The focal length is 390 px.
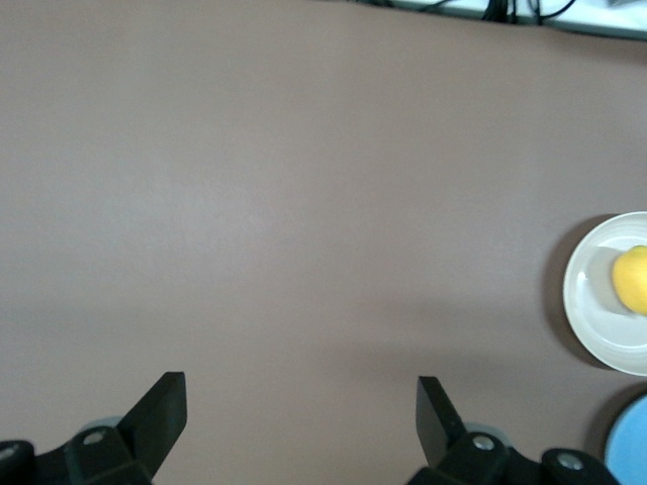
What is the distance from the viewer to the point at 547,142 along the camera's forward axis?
498mm

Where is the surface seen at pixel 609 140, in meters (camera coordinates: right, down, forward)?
(0.363, -0.136, 0.499)

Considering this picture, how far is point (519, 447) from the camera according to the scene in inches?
19.07

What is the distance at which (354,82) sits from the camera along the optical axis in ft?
1.630

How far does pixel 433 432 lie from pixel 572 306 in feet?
1.433

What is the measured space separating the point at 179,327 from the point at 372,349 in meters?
0.241

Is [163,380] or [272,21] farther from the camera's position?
[272,21]

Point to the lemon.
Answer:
[633,280]

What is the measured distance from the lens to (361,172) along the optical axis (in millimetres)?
493

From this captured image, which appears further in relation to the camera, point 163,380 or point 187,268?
point 187,268

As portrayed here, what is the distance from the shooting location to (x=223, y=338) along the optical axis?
19.05 inches

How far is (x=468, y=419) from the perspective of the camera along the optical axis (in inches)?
19.08

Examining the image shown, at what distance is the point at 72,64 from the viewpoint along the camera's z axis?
49.2 cm

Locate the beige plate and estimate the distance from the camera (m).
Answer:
(590, 292), 0.482 m

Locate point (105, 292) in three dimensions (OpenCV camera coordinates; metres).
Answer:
(-0.275, 0.057, 0.483)

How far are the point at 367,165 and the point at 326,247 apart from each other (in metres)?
0.116

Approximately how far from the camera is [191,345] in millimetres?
483

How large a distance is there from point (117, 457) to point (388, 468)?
0.463 metres
